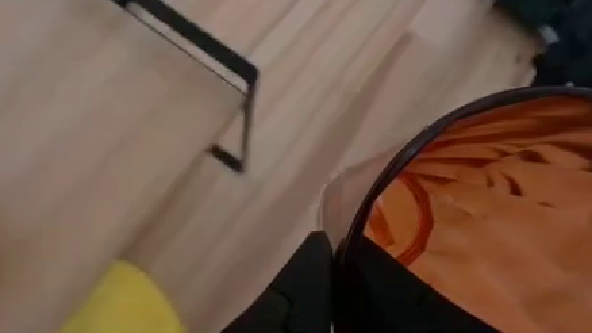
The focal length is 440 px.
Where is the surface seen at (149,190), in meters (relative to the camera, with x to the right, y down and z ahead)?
(-0.085, 0.014, 0.256)

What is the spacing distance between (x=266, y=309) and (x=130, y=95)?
23.7 centimetres

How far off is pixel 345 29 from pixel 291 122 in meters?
0.13

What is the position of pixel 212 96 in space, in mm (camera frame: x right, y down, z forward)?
(-53, -44, 281)

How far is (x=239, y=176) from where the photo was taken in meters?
0.42

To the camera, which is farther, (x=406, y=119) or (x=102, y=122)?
(x=406, y=119)

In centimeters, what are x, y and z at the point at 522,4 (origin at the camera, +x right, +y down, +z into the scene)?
(27.8, -19.8, 53.7)

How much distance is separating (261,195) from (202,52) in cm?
16.5

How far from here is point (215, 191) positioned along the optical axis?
1.346ft

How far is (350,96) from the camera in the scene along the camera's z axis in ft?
1.53

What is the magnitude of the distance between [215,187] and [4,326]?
0.698 ft

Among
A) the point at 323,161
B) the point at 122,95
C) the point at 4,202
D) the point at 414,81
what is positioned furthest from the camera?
the point at 414,81

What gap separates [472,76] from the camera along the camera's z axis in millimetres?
501

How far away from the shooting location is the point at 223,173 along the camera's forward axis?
1.368 feet

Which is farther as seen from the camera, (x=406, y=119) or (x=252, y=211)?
(x=406, y=119)

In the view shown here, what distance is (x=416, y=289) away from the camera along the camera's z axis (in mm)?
74

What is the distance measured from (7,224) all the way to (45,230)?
0.02 m

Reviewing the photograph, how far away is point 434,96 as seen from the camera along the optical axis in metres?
0.48

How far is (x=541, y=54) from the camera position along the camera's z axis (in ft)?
1.70

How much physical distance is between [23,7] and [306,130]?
0.25 m

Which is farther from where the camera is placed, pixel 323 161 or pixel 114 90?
pixel 323 161

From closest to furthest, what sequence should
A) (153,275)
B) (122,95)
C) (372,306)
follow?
(372,306), (122,95), (153,275)

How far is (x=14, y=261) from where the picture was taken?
23.3cm
